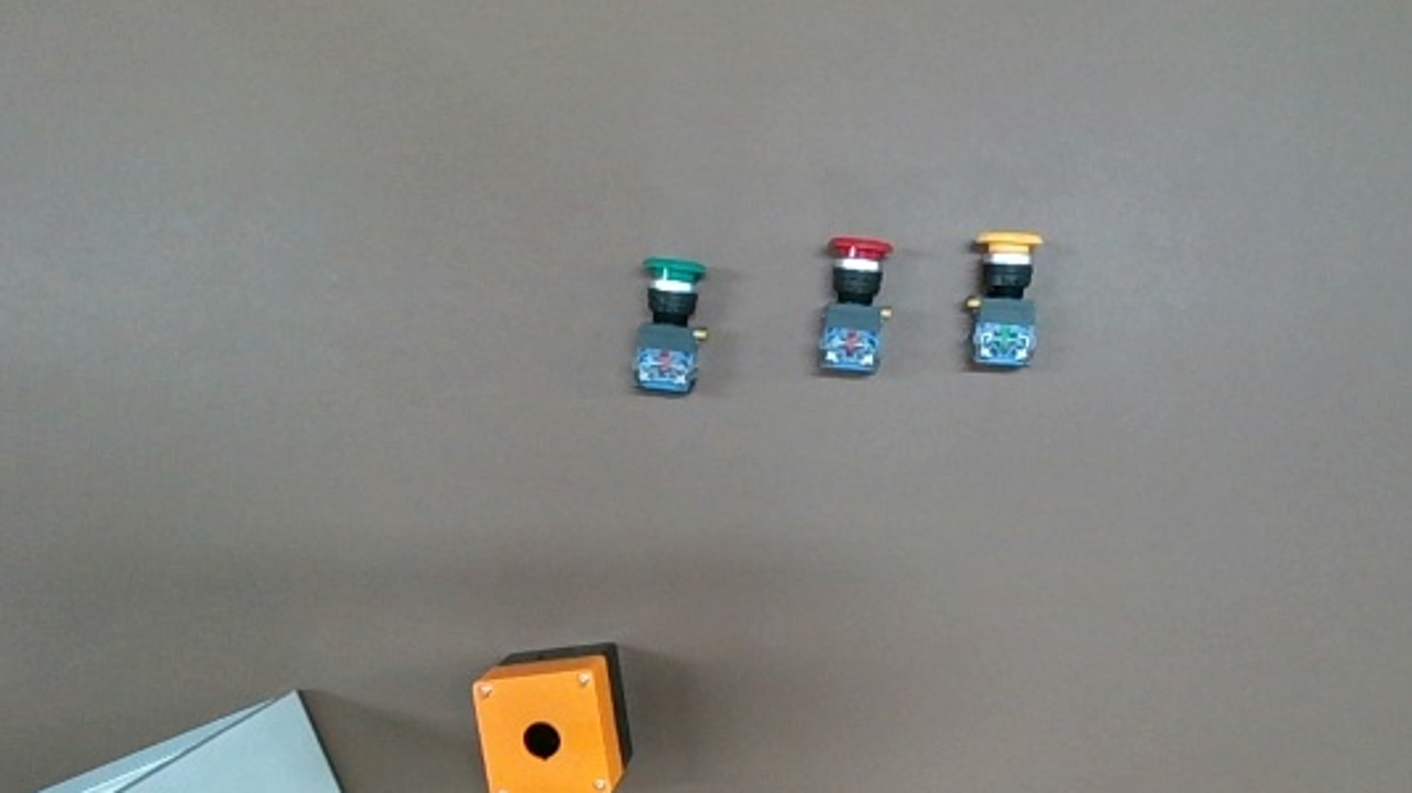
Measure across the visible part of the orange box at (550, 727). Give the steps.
Actual size ≈ 8.5 cm
Opposite edges: (478, 737), (625, 717)
Apparent size = √((625 - 478)² + (737 - 717)²) = 148 px
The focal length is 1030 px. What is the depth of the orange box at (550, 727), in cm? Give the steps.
Depth = focal length × actual size / apparent size = 1030 × 8.5 / 148 = 59.2 cm
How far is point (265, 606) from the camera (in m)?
0.652
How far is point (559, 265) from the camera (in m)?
0.626
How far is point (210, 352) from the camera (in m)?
0.636
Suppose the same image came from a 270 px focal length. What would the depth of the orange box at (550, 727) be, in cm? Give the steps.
Depth = focal length × actual size / apparent size = 270 × 8.5 / 148 = 15.5 cm
